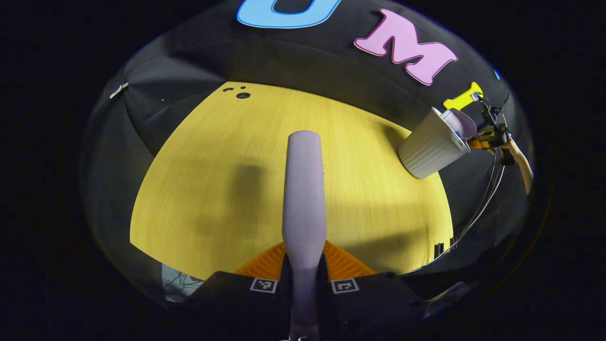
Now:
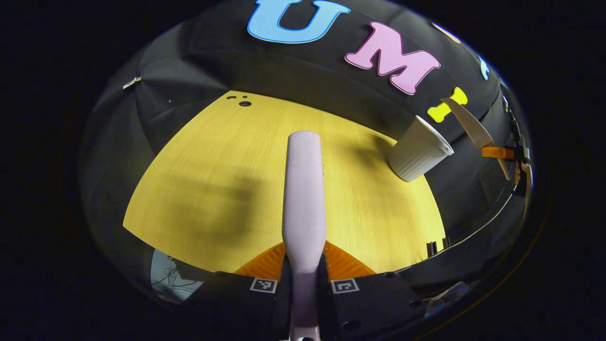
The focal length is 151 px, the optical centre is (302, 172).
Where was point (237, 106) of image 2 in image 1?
[234, 98]
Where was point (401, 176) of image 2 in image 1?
[412, 173]
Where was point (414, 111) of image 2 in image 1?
[431, 102]
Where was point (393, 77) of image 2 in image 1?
[408, 66]
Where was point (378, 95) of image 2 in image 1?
[393, 84]
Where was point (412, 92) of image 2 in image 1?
[428, 82]
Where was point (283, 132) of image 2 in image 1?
[287, 124]
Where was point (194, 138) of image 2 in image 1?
[190, 139]
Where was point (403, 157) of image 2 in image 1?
[416, 151]
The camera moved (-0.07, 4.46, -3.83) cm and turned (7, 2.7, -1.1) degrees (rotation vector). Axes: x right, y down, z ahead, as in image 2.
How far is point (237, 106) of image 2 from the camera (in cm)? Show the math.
Same point in image 1: (234, 98)
Lens distortion: too large to triangulate
Depth ≈ 52.2 cm
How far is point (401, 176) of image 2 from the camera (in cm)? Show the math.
Same point in image 1: (412, 173)
Lens distortion: too large to triangulate
Depth ≈ 52.7 cm
